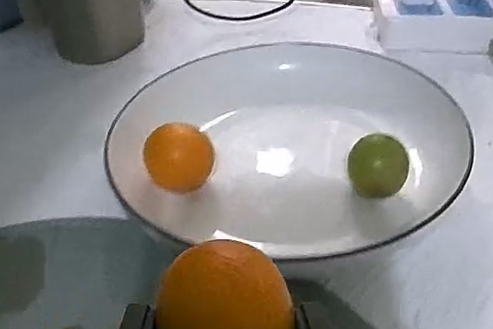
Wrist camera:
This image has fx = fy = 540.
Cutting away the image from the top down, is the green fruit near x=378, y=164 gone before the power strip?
no
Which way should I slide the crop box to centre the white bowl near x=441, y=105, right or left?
right
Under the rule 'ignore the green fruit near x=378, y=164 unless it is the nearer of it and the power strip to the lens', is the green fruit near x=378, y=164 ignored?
no
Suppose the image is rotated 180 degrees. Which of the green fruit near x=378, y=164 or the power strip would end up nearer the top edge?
the green fruit
